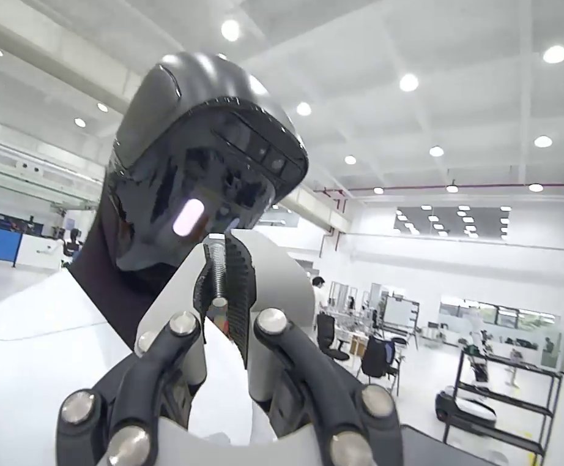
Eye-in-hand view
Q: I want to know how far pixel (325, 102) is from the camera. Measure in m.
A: 5.206
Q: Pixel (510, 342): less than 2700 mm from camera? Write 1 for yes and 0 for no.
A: 0
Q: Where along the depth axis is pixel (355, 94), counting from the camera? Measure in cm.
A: 498.2
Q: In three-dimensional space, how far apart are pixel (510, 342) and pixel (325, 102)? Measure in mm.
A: 5545
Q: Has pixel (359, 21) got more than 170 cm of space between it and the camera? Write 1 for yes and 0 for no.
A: 1
